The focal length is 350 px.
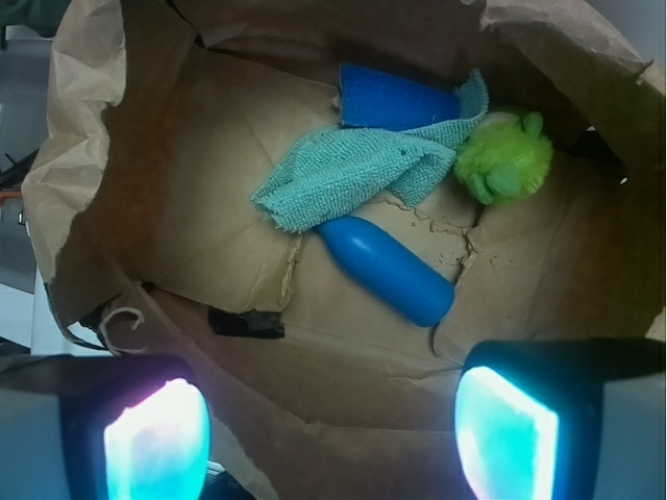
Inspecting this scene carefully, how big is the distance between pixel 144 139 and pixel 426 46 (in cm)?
16.8

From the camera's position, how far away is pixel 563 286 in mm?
211

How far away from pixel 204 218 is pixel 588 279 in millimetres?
242

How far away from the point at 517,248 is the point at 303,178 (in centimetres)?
14.6

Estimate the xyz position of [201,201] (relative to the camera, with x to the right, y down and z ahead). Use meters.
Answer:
(-0.075, -0.035, 0.222)

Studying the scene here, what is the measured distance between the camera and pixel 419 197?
8.09 inches

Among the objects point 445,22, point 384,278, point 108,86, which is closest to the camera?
point 108,86

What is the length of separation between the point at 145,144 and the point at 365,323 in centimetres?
17.9

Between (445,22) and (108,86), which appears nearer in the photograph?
(108,86)

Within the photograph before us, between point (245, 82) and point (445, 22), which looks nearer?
point (445, 22)

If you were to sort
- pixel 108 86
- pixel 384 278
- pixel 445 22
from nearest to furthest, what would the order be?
pixel 108 86 < pixel 445 22 < pixel 384 278

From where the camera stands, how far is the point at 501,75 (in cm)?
17.7

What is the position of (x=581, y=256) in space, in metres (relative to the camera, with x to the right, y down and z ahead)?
(0.164, 0.001, 0.204)

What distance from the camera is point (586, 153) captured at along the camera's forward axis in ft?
0.66

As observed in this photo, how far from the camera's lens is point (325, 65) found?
19.8 cm

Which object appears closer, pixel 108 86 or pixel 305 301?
pixel 108 86

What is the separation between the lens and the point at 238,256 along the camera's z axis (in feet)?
0.74

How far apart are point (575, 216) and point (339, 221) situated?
15.1 centimetres

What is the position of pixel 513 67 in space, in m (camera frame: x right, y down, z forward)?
(0.102, -0.098, 0.170)

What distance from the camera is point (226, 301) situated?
23.1cm

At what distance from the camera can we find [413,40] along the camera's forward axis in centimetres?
17.5

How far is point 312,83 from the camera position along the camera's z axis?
20.4cm

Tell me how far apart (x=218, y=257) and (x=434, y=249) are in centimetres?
14.2
